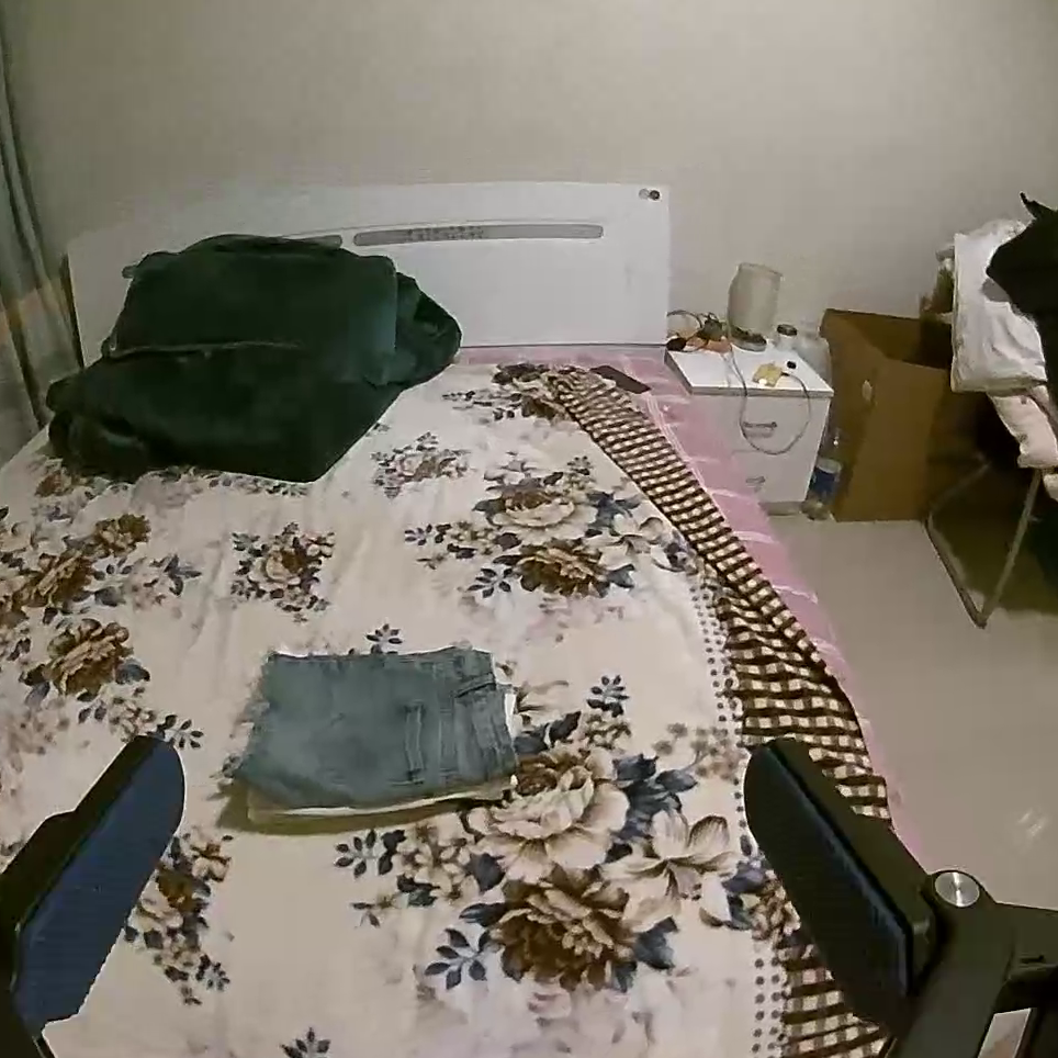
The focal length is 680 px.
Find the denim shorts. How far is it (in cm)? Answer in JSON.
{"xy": [347, 731], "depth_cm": 85.6}
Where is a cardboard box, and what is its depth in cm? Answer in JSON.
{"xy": [902, 424], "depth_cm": 180.3}
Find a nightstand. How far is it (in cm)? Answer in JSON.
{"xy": [768, 418], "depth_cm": 187.4}
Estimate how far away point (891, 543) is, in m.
1.98
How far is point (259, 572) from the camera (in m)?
1.22
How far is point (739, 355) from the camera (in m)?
1.99
